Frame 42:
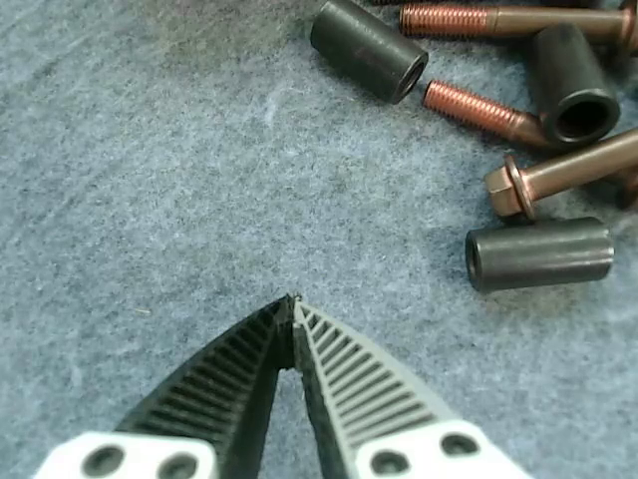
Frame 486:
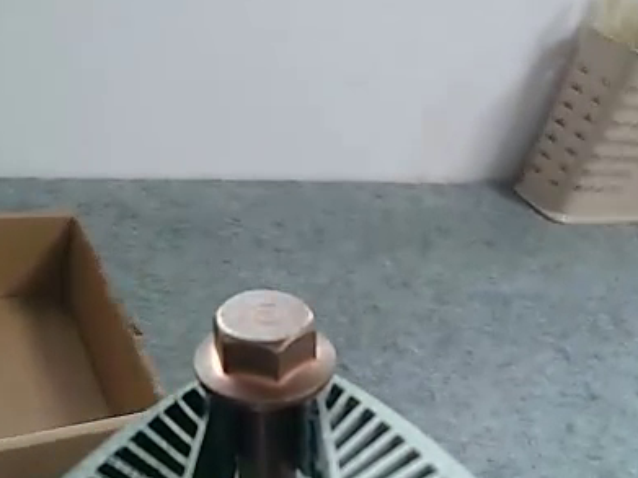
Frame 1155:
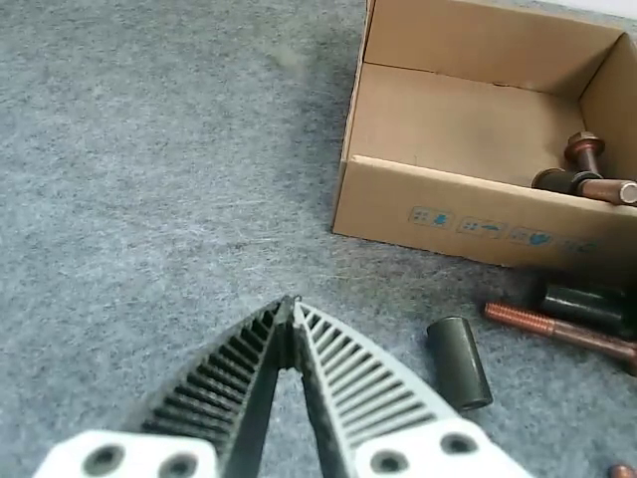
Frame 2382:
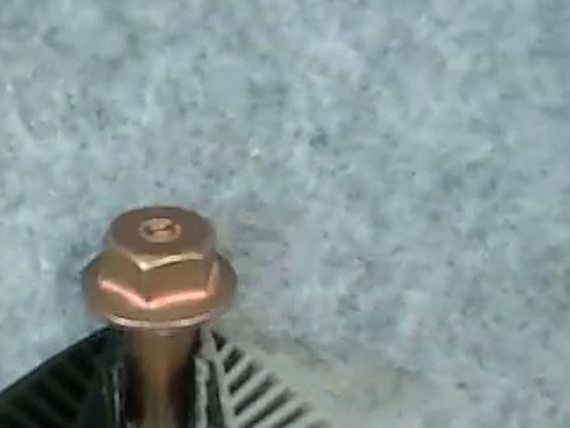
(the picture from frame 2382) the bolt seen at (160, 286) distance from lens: 4.1 in.
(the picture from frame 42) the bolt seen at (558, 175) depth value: 4.8 in.
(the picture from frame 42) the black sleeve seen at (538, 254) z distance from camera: 4.7 in.
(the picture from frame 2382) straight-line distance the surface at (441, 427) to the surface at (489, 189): 1.7 in.
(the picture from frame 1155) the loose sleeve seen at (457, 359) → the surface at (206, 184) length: 5.8 in.
